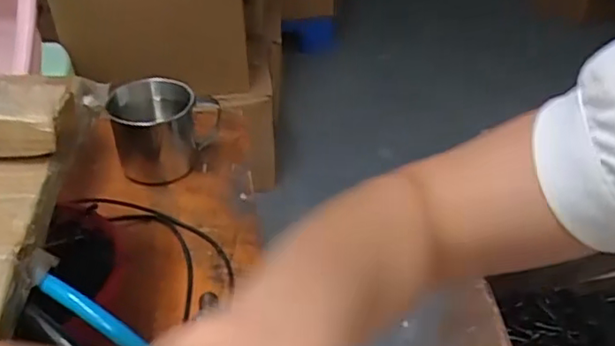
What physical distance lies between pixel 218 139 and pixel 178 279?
0.581 ft

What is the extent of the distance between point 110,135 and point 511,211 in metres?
0.373

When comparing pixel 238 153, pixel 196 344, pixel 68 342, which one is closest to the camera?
pixel 196 344

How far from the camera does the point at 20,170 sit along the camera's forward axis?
0.292 meters

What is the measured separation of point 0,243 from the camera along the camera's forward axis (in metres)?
0.251

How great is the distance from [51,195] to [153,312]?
0.497ft

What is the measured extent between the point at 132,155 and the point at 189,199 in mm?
73

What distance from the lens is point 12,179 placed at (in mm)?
286

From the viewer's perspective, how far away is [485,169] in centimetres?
30.4

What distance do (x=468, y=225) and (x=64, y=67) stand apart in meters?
1.333

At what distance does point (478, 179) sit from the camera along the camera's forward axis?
30.3 centimetres

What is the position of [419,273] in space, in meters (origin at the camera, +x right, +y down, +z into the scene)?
(0.053, 0.047, 0.277)

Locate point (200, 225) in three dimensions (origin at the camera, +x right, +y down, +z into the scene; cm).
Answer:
(-8.7, 4.3, 47.6)

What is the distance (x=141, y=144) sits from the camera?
52.5 cm

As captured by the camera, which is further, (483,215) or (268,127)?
(268,127)

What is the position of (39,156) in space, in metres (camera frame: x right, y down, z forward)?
(-0.135, -0.008, 0.296)

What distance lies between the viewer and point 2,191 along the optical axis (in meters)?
0.279

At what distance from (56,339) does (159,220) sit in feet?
0.816

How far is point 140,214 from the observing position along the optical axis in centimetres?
47.7

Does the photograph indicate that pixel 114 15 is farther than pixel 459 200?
Yes

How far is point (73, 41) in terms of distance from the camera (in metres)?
1.462

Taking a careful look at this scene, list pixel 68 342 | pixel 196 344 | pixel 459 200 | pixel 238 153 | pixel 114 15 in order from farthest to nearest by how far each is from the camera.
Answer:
1. pixel 114 15
2. pixel 238 153
3. pixel 459 200
4. pixel 68 342
5. pixel 196 344

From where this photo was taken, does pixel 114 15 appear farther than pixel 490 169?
Yes
